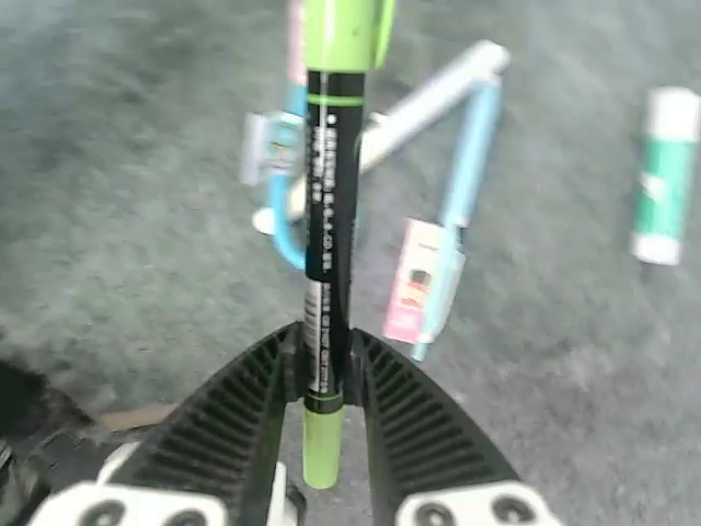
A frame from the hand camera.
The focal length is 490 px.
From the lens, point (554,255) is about 26.0 centimeters away.
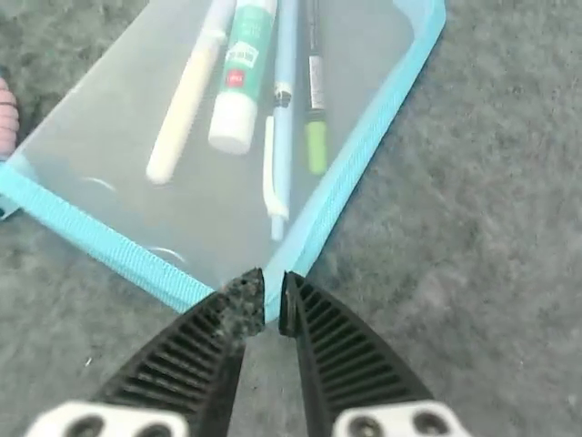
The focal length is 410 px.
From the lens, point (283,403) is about 17.9 centimeters away.
